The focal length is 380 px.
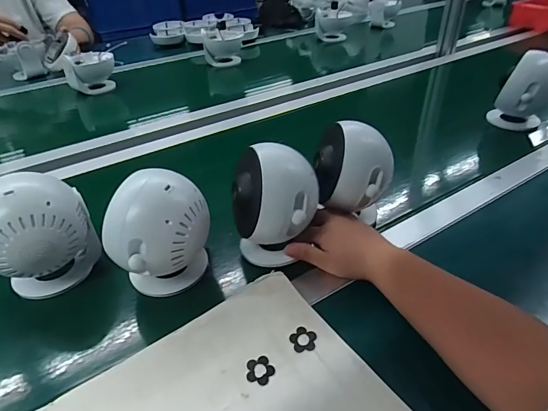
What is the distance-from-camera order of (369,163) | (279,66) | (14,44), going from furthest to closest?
(279,66) → (14,44) → (369,163)

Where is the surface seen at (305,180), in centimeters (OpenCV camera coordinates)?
(3.5, -2.7, 41.9)

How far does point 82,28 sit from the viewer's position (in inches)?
50.07

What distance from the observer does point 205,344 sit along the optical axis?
0.376m

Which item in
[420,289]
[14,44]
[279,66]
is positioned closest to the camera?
[420,289]

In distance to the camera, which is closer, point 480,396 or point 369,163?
point 480,396

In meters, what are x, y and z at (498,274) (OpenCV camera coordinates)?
(0.266, 0.081, 0.451)

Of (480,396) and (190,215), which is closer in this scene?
(480,396)

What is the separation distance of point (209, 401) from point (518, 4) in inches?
65.52

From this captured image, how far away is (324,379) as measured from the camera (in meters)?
0.348

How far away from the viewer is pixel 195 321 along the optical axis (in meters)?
0.396

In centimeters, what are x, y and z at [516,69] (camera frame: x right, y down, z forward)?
(43.5, -24.4, 68.5)

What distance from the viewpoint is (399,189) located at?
1428 mm

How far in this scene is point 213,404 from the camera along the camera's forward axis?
0.332 meters

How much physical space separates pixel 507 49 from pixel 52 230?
1.353 meters

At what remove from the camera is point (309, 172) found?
430 mm

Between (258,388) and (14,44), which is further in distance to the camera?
(14,44)

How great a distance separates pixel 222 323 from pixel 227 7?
7.985 ft

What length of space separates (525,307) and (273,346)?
11.16 inches

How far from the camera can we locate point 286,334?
1.256ft

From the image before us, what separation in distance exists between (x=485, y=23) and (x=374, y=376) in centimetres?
190.3

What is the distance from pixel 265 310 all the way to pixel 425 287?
0.162m

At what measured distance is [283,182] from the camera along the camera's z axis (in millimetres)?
401
